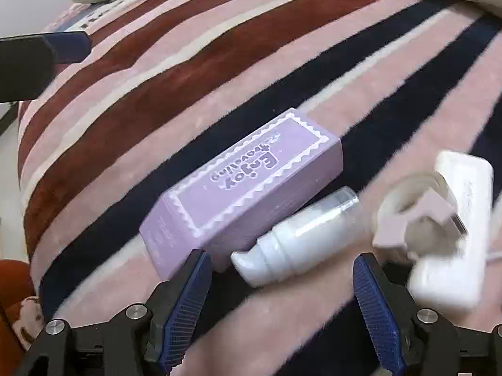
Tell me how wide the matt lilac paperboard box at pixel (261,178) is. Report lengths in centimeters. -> roughly 4.4 cm
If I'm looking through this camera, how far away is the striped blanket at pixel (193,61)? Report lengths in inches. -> roughly 9.7 in
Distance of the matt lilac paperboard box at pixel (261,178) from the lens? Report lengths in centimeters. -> roughly 13.2 cm
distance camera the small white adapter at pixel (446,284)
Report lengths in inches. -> roughly 4.0 in
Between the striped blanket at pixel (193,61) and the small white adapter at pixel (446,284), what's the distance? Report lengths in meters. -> roughly 0.257 m
